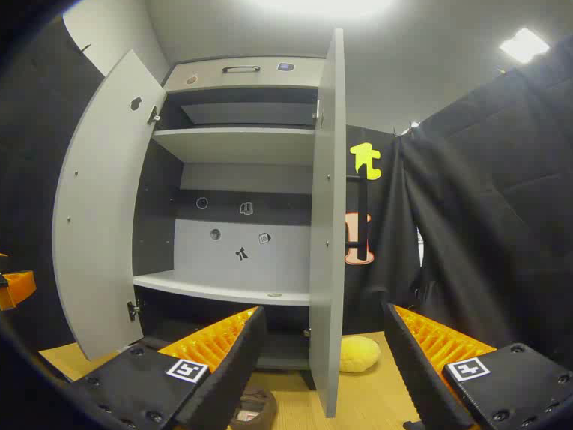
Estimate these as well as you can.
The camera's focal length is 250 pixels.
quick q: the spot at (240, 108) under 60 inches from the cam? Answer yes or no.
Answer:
yes
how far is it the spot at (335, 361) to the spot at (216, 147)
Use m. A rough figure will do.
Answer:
0.68
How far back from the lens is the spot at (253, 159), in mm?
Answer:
776
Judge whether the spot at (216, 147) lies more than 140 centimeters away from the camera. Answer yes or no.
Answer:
no
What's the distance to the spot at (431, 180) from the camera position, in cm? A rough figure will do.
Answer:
106
